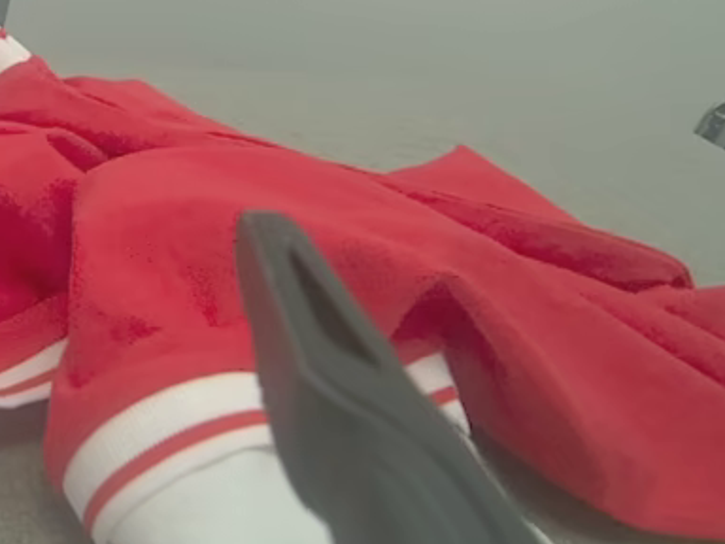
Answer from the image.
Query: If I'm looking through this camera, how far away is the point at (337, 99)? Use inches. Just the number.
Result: 20.4
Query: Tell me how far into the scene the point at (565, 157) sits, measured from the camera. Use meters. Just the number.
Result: 0.564
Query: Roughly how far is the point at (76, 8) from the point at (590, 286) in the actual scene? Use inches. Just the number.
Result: 20.6
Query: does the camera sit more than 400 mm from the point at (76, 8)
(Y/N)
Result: Y
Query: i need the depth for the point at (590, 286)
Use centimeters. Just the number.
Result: 33.0
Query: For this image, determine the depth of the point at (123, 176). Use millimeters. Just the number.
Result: 226
